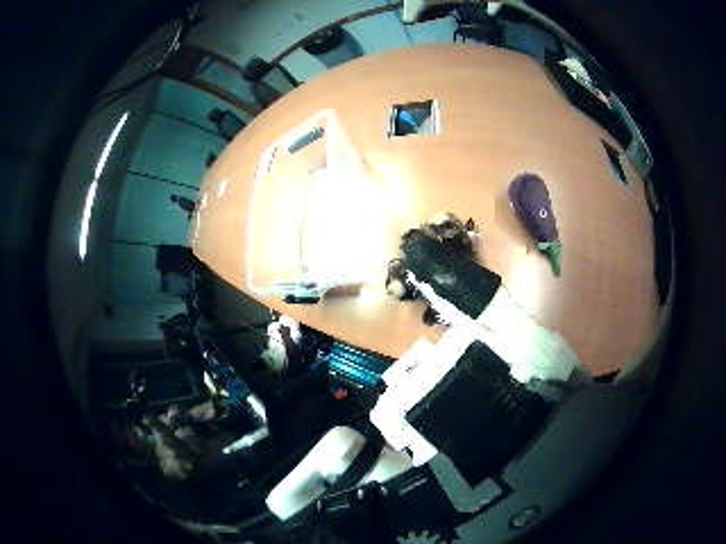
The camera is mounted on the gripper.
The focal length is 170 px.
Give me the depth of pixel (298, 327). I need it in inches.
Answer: Approximately 46.7 in
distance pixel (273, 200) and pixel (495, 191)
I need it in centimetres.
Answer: Approximately 59.9 cm
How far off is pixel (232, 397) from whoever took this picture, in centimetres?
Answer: Approximately 59.8 cm
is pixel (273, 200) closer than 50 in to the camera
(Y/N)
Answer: Y
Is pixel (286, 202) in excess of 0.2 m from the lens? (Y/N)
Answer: Y
